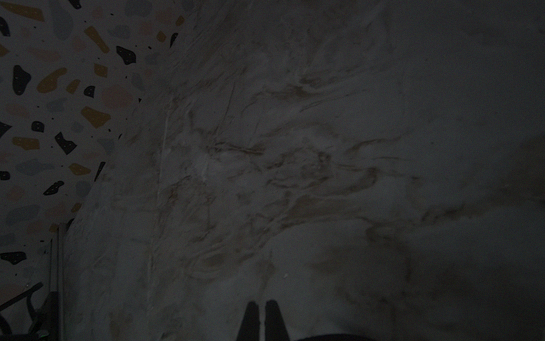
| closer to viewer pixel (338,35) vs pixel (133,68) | Pixel (338,35). |
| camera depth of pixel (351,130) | 165mm. |
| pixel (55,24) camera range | 449mm. |
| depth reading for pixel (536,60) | 121mm. |
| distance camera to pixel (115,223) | 342mm. |
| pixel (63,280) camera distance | 385mm. |
